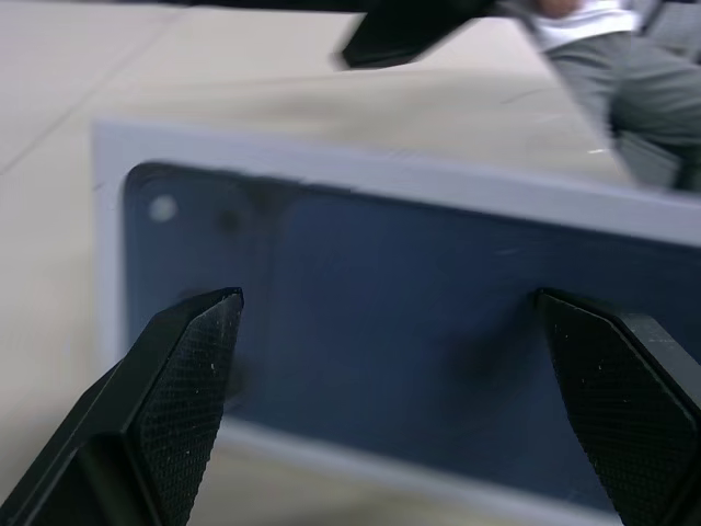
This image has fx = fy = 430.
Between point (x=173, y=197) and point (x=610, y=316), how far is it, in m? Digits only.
0.099
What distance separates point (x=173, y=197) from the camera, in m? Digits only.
0.108
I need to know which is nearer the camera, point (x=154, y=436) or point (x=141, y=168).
point (x=154, y=436)
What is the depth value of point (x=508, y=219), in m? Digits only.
0.097
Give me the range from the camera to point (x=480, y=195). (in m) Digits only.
0.094
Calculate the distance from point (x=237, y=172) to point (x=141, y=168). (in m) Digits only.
0.025
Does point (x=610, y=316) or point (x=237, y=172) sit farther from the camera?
point (x=237, y=172)
